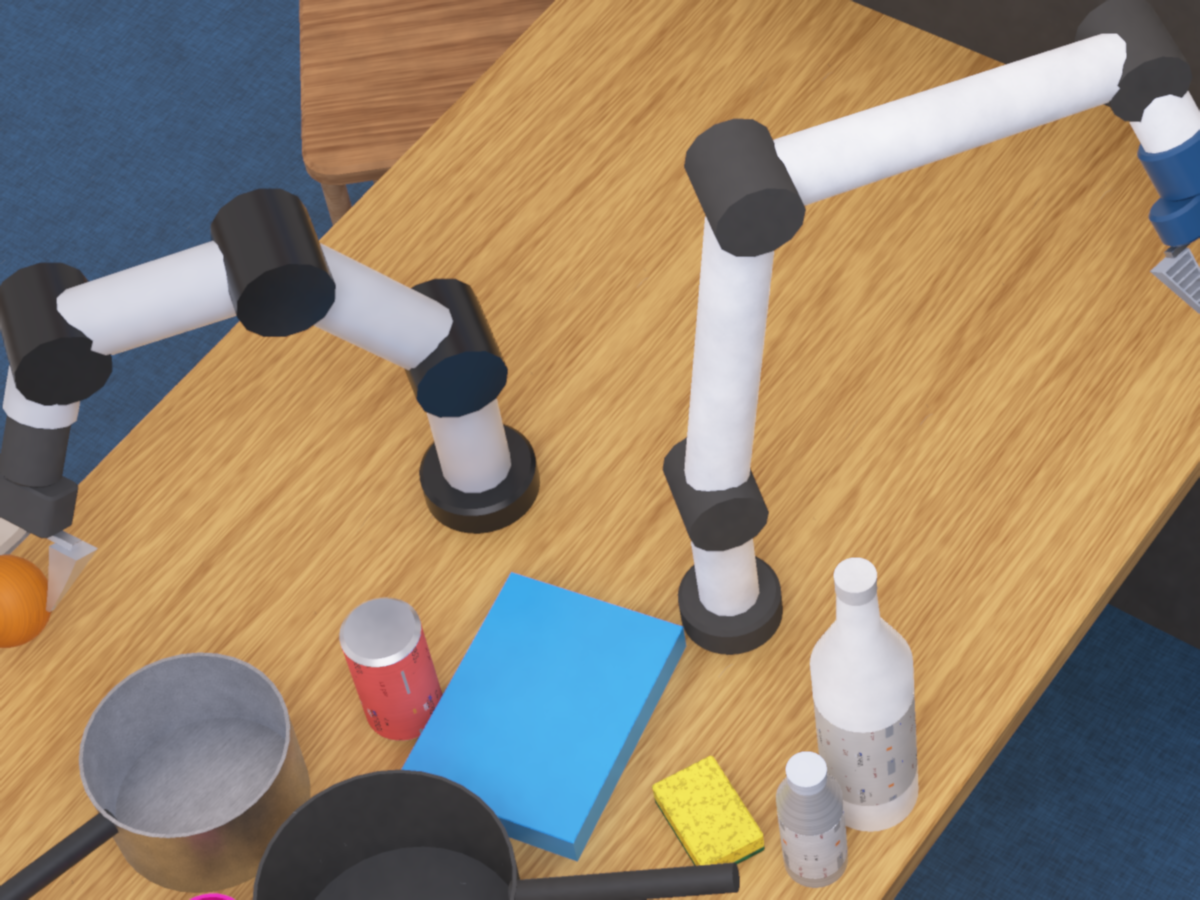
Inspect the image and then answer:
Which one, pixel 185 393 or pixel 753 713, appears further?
pixel 185 393

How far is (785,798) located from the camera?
202.1 cm

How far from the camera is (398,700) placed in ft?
7.11

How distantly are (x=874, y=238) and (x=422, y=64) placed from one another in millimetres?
906

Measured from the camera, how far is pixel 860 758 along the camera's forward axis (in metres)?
2.03

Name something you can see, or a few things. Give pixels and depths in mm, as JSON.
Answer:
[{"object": "bottle", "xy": [811, 822], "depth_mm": 2017}, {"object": "box", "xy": [549, 709], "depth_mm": 2186}]

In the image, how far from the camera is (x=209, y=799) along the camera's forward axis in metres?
2.20

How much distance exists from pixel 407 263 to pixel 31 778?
61.5 centimetres

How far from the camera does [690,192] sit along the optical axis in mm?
2555

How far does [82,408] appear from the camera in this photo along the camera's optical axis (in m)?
3.56

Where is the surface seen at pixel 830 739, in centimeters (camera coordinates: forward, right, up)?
(203.1, 17.4, -21.8)

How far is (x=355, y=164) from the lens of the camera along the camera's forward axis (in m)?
3.13

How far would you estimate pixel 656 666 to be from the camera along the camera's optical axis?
219.9cm

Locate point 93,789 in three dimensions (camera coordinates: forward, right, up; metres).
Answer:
(2.145, -0.404, -0.271)

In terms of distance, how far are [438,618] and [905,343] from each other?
49.1 centimetres

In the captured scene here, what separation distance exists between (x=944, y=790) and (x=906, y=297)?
51.4 cm

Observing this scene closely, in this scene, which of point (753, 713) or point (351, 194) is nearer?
point (753, 713)

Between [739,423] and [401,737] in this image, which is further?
[401,737]
